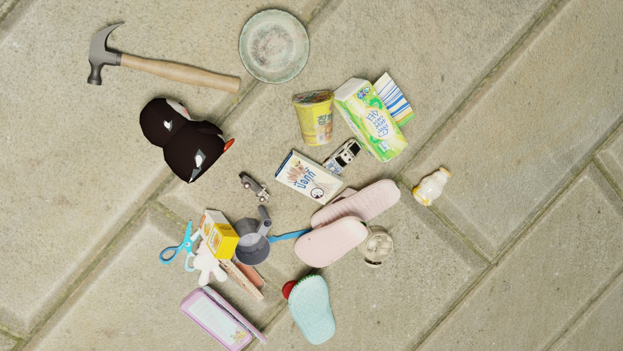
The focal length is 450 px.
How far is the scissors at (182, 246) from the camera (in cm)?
107.4
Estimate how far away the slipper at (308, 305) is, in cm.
118.3
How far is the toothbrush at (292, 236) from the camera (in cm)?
114.5
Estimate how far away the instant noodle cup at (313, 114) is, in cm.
103.3
